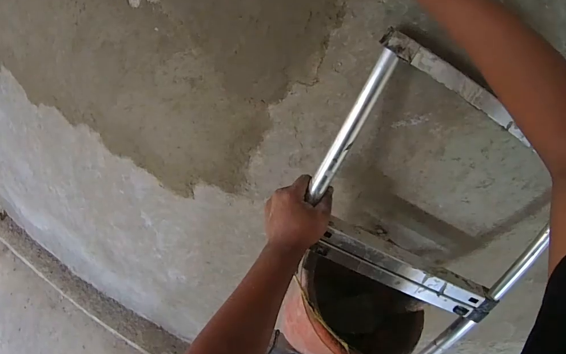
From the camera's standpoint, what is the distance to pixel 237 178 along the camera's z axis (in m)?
0.80

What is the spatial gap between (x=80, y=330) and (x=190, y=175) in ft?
7.07

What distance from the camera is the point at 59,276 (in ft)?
7.26

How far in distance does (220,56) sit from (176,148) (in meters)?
0.30

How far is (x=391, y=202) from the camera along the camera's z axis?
0.66 meters

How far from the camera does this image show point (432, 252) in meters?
0.73

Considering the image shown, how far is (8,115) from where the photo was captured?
1.11 metres

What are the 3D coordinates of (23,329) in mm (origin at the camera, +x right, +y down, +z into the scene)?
(-1971, 1188, 1954)

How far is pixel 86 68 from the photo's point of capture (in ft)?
2.39

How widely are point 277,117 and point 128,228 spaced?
3.032 ft

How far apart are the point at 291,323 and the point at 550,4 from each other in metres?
0.69

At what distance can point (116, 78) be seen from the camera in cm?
71.0

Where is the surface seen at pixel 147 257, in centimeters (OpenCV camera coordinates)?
(-57.0, 34.4, 138.7)

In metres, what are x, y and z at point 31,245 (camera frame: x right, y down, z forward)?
(-2.021, 0.574, 2.271)

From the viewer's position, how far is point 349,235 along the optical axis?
1.774 ft

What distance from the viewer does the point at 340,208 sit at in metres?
0.72
